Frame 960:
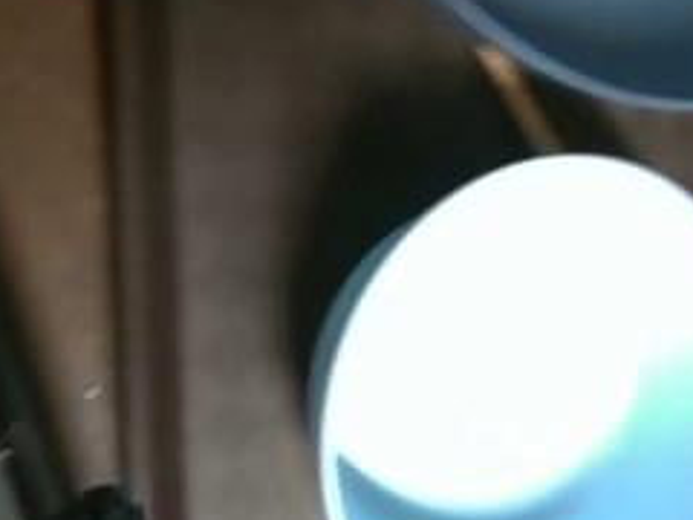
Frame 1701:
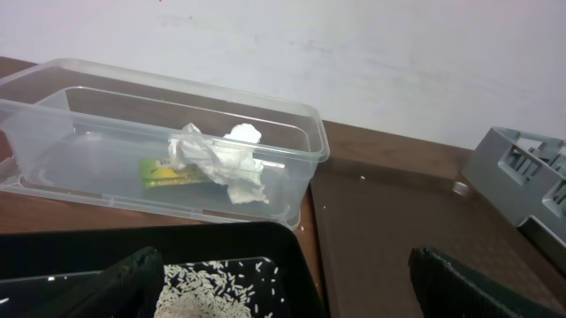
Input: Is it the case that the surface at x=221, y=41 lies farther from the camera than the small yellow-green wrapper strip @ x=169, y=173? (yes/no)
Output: yes
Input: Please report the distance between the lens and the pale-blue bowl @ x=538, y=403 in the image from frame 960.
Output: around 0.254 m
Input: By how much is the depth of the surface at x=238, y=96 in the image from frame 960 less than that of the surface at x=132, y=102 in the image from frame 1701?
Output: 0.152 m
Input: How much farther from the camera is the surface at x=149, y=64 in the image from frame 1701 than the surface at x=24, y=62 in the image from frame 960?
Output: 0.333 m
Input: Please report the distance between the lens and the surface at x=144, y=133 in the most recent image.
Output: around 0.257 m
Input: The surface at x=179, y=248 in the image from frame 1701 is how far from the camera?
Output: around 0.253 m
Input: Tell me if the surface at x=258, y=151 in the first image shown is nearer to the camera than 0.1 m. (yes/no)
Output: no
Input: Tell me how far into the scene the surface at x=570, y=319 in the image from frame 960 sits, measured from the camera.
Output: around 0.252 m
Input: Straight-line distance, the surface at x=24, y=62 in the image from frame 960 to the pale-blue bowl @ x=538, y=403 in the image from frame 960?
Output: around 0.153 m
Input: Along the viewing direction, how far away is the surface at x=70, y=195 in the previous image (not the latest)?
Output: around 0.217 m
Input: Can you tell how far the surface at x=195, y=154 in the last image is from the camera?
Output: around 0.277 m
